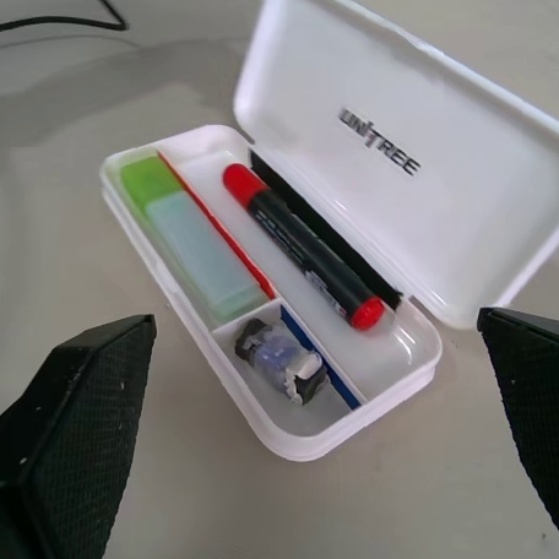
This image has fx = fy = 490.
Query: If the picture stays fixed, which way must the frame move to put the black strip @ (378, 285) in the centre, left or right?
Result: right
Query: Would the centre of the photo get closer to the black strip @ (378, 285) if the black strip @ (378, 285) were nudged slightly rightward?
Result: no
